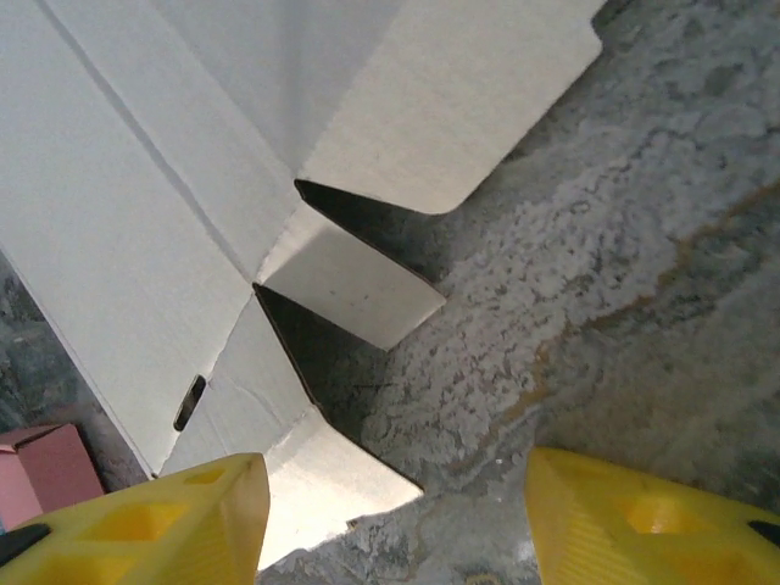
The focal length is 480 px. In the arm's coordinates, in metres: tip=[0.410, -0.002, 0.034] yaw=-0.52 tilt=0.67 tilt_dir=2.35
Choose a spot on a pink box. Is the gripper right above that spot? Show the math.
Pink box: pixel (46, 472)
Spot straight below the gripper: (443, 433)
Gap right in the picture ≈ -0.231 m
Gap up in the picture ≈ -0.096 m
Picture right, in the arm's axes = (cos(yaw), sin(yaw)) = (cos(-0.52), sin(-0.52)) = (0.868, -0.497)
Picture up, in the arm's axes = (-sin(yaw), cos(yaw)) = (0.497, 0.868)
Move = gap right × picture right + gap up × picture up = -0.231 × (0.868, -0.497) + (-0.096) × (0.497, 0.868) = (-0.248, 0.031) m
Target = tip + move = (0.410, -0.002) + (-0.248, 0.031) = (0.162, 0.029) m
Distance to move = √((-0.248)² + 0.031²) = 0.250 m
Lined up (within 0.02 m)? 0.250 ≥ 0.02, so no
